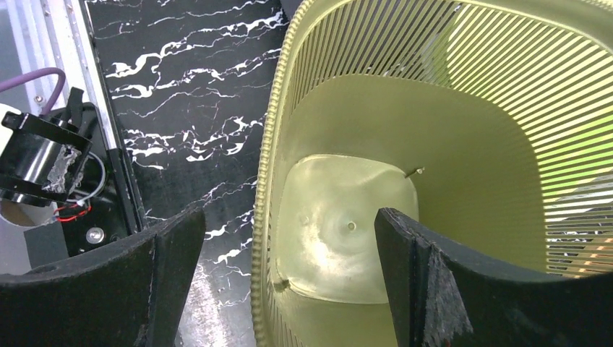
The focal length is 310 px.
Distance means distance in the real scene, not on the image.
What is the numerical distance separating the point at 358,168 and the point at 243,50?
0.24 metres

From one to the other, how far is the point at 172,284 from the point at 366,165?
1.185 ft

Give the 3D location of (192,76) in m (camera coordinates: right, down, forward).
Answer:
(-0.164, -0.143, 0.447)

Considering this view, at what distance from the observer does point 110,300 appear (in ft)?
0.24

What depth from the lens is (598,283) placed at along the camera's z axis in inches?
1.64

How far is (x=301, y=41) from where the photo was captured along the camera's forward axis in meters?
0.16

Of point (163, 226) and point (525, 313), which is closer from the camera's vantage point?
point (525, 313)

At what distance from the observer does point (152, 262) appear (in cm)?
9.4

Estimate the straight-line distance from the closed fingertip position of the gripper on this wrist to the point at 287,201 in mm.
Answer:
271

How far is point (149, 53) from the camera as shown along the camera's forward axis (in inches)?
17.51

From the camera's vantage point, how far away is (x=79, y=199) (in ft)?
1.20

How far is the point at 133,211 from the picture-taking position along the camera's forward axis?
0.40m

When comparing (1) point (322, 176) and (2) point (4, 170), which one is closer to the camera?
(2) point (4, 170)

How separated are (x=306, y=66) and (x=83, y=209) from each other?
35.6cm

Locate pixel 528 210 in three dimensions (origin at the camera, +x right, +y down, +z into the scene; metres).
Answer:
(0.196, 0.029, 0.274)

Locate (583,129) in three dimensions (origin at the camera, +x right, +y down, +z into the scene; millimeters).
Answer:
(203, -35, 228)

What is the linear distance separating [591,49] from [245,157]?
36.0 centimetres

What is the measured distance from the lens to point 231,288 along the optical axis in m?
0.40

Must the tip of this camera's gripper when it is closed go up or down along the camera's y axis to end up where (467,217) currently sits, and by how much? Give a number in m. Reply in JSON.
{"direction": "down", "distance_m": 0.029}

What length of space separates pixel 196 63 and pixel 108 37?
127 millimetres

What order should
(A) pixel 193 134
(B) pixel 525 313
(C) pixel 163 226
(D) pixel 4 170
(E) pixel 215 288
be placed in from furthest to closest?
(A) pixel 193 134 > (E) pixel 215 288 > (D) pixel 4 170 > (C) pixel 163 226 > (B) pixel 525 313

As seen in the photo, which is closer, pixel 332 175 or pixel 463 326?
pixel 463 326

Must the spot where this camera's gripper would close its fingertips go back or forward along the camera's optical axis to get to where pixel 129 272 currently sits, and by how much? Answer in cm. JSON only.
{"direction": "back", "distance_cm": 6.8}

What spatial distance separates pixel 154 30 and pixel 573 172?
1.711 feet

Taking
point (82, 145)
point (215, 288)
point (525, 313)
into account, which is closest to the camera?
point (525, 313)

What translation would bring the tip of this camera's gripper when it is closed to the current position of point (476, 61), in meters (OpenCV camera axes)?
(0.139, -0.105, 0.089)

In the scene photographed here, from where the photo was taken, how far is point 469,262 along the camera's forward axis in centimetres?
7.9
